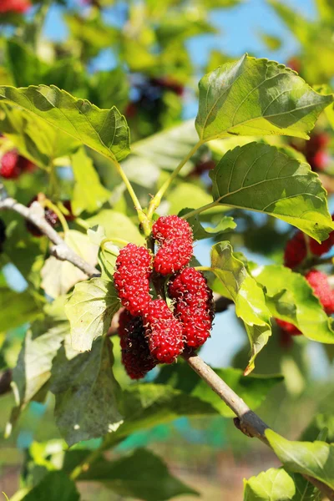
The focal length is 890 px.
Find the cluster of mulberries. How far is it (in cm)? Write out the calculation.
Pixel: (155, 316)
Edges: (142, 376), (170, 215)
Size in pixels = sqrt((170 - 142)^2 + (376 - 215)^2) = 163 px
Physical size: about 5.2 cm
Distance from the camera = focal length * physical size / size in pixels = 890 * 5.2 / 163 = 28.4 cm
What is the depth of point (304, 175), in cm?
29.3
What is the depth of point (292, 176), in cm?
29.6
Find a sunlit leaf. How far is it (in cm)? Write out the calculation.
Pixel: (256, 100)
Edges: (199, 100), (331, 100)
Size in pixels = 331 - 199 = 132 px
Physical size: about 4.3 cm
Distance from the camera = focal length * physical size / size in pixels = 890 * 4.3 / 132 = 29.0 cm
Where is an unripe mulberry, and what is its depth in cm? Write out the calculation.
Pixel: (193, 306)
Edges: (186, 268), (199, 346)
Size in pixels = sqrt((199 - 186)^2 + (346 - 268)^2) = 79 px
Physical size: about 2.6 cm
Distance from the camera = focal length * physical size / size in pixels = 890 * 2.6 / 79 = 29.3 cm
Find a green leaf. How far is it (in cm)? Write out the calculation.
Pixel: (243, 297)
Edges: (221, 242), (263, 346)
Size in pixels = sqrt((263 - 221)^2 + (346 - 242)^2) = 112 px
Physical size: about 3.5 cm
Distance from the camera = focal length * physical size / size in pixels = 890 * 3.5 / 112 = 27.8 cm
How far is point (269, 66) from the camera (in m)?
0.28
